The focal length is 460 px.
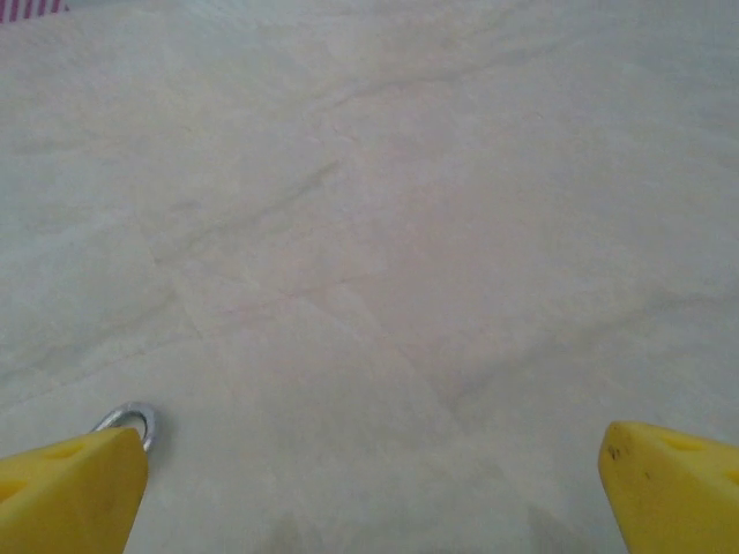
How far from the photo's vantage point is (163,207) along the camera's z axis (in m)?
0.218

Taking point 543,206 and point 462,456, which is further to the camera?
point 543,206

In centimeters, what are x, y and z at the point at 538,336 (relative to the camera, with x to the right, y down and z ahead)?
(6.0, 2.0, 15.5)

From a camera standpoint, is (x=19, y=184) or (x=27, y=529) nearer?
(x=27, y=529)

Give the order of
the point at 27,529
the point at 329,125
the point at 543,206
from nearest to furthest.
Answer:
the point at 27,529, the point at 543,206, the point at 329,125

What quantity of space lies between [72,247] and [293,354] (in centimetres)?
12.8

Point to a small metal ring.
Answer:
[129,421]

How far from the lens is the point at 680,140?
0.653 feet

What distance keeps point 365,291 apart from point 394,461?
2.49 inches

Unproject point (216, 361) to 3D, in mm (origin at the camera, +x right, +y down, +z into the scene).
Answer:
(-54, 30, 166)

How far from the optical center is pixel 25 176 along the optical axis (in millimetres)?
246

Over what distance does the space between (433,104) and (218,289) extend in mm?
144

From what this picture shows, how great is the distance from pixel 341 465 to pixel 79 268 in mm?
149

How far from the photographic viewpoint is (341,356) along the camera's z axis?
160 millimetres

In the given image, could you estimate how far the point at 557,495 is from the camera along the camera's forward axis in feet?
0.416

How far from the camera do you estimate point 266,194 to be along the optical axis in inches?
8.39

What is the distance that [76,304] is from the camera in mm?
190

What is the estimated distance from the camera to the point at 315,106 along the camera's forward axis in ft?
0.814
